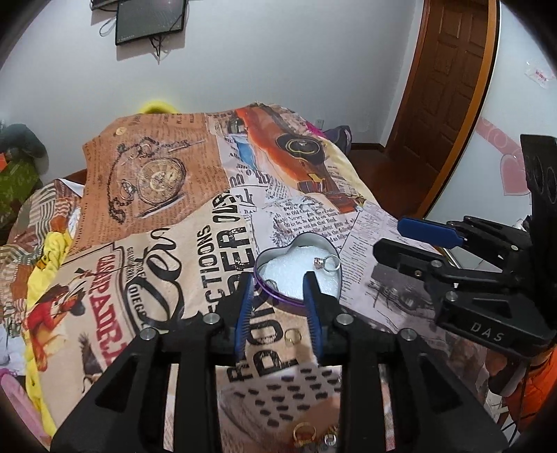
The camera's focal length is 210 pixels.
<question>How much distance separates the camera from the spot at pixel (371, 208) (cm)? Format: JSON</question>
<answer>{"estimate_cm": 37.1}</answer>
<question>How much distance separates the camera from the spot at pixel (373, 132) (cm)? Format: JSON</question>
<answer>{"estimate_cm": 190.1}</answer>
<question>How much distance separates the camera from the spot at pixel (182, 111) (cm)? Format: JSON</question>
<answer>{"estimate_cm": 110.9}</answer>
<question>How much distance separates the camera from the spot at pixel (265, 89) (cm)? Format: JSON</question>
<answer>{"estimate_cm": 123.0}</answer>
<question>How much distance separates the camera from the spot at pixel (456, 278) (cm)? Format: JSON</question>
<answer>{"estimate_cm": 8.1}</answer>
